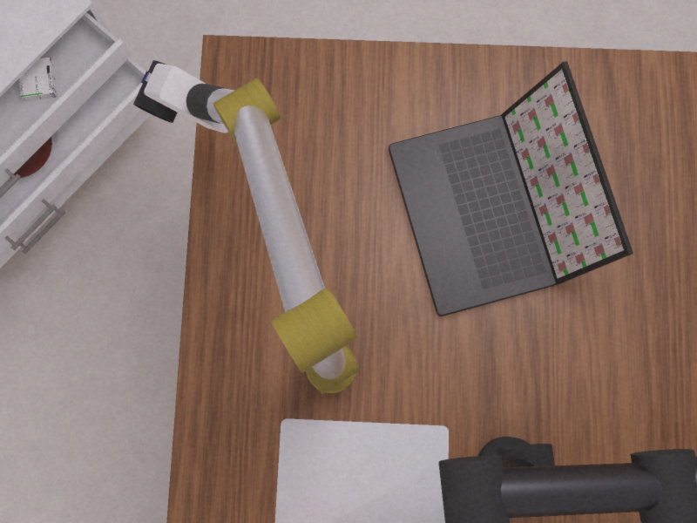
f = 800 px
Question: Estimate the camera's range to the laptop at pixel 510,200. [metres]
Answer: 1.36 m

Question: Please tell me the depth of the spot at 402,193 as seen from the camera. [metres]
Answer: 1.37 m

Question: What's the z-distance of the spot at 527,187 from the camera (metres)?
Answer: 1.36 m

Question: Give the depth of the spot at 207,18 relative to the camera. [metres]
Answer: 2.24 m

